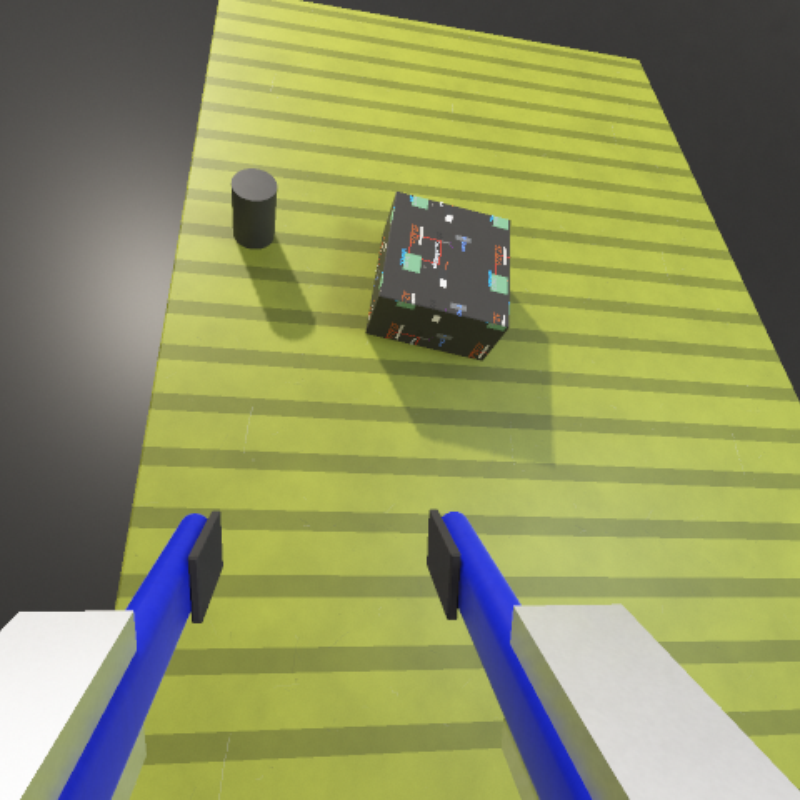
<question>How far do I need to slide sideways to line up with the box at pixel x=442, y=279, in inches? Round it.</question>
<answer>4 in right</answer>
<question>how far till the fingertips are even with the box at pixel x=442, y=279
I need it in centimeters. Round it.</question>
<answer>34 cm</answer>
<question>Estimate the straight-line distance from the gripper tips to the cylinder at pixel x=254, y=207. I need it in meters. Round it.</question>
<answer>0.39 m</answer>
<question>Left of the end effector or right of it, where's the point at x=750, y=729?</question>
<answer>Right</answer>
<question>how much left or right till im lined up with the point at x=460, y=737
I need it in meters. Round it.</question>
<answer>0.09 m right</answer>
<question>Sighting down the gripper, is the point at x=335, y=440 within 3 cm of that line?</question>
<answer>Nope</answer>
